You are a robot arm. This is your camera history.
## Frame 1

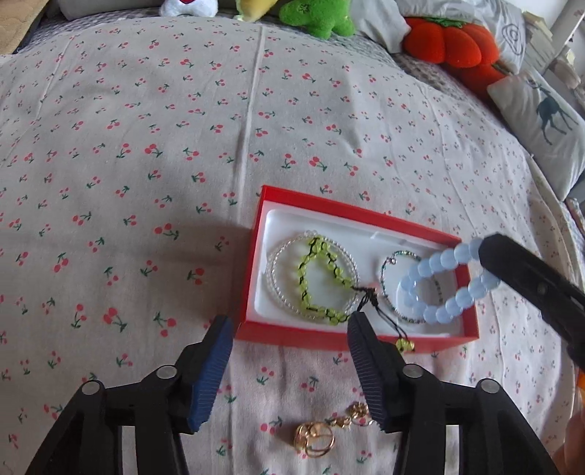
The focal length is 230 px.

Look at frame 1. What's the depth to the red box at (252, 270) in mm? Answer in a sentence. From where the picture was taken, the red box at (252, 270) is about 146 mm away.
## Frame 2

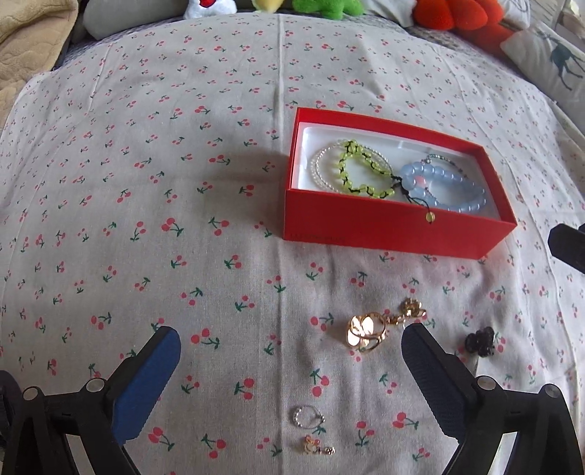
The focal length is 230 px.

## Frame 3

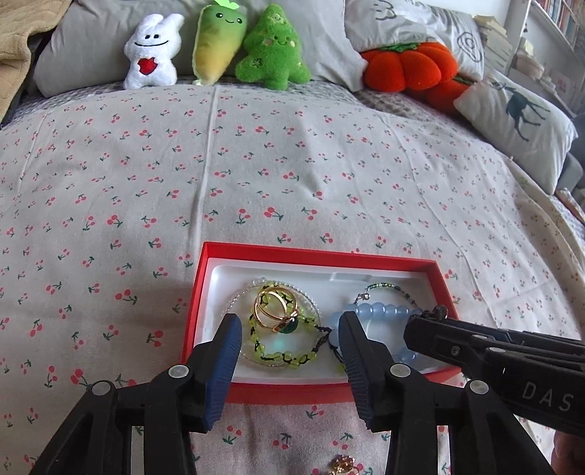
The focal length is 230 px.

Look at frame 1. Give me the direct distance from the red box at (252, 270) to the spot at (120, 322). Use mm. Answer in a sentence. The red box at (252, 270) and the spot at (120, 322) sit about 101 mm from each other.
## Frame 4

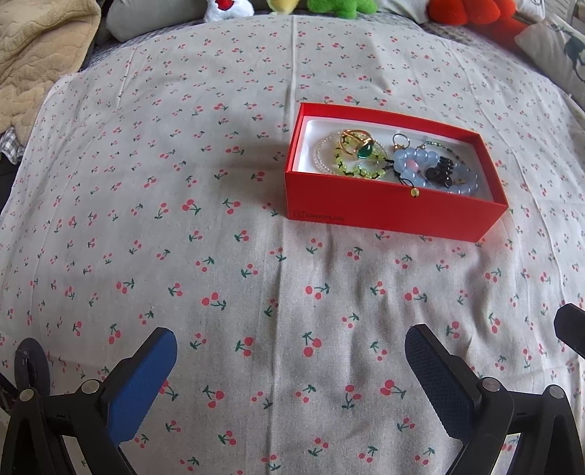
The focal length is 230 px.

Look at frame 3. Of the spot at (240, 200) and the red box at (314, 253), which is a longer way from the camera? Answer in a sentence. Given the spot at (240, 200) and the red box at (314, 253), the farther one from the lens is the spot at (240, 200).
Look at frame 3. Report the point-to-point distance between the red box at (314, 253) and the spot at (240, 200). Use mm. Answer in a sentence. The distance of the red box at (314, 253) from the spot at (240, 200) is about 116 mm.
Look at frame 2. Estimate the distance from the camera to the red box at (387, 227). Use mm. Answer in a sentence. The red box at (387, 227) lies at roughly 176 mm from the camera.
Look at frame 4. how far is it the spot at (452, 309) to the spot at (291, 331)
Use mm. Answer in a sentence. Between the spot at (452, 309) and the spot at (291, 331), the distance is 128 mm.
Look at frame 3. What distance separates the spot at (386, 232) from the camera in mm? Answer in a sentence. Judging by eye, the spot at (386, 232) is 276 mm from the camera.
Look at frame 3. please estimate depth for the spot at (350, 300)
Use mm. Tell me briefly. The scene depth at the spot at (350, 300) is 187 mm.
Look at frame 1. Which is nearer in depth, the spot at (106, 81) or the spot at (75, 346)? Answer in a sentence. The spot at (106, 81) and the spot at (75, 346) differ in depth, and the closer of them is the spot at (75, 346).
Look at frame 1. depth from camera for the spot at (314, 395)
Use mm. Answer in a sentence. The range from the camera to the spot at (314, 395) is 174 mm.
